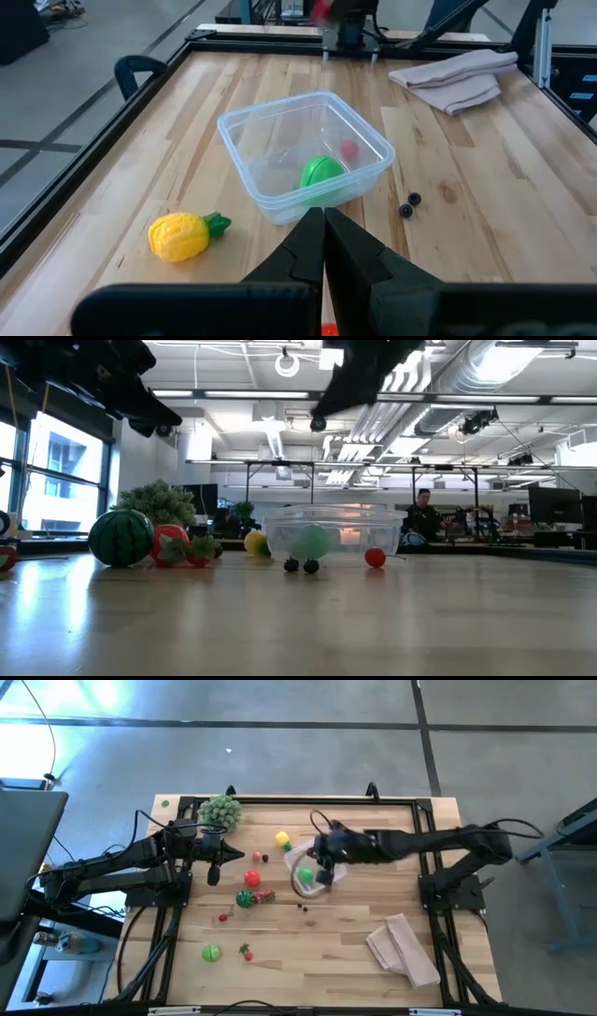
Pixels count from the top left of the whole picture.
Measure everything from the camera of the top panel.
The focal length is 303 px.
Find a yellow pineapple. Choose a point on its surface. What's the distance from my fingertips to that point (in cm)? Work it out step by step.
Where the fingertips would meet: at (328, 223), depth ≈ 11.0 cm
Yellow pineapple: at (182, 235), depth ≈ 29.0 cm
Ahead = object depth - fingertip depth = 29.0 - 11.0 = 18.0 cm
Right of the fingertips ≈ -12.4 cm
Down from the fingertips ≈ 4.3 cm
Straight-line distance = √(ahead² + right² + down²) = √(18.0² + (-12.4)² + 4.3²) = 22.3 cm
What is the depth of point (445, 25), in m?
0.611
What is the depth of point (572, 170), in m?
0.410
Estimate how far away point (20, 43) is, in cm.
300.7
